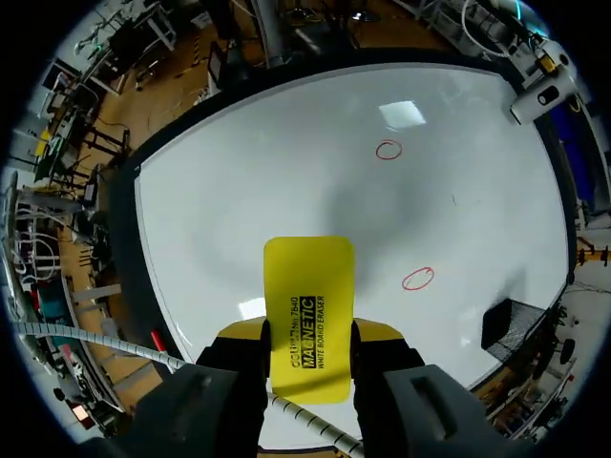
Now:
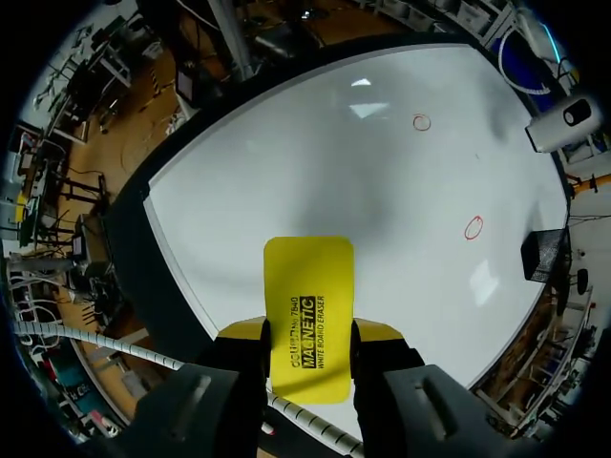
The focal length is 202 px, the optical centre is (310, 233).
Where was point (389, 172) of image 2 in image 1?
[327, 198]
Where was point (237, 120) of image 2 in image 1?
[211, 125]
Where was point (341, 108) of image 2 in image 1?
[302, 124]
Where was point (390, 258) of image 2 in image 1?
hidden
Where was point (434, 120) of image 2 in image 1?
[410, 148]
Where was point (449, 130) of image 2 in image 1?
[426, 162]
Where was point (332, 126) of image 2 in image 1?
[285, 142]
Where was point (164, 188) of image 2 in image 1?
[150, 173]
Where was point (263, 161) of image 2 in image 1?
[219, 168]
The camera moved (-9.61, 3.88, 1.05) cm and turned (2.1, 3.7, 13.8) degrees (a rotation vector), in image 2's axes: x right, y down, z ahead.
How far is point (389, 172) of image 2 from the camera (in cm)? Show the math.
Match in image 1: (327, 198)
Lens distortion: too large to triangulate
Depth ≈ 21.4 cm
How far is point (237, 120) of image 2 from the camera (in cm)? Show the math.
Match in image 1: (211, 125)
Lens distortion: too large to triangulate
Depth ≈ 22.3 cm
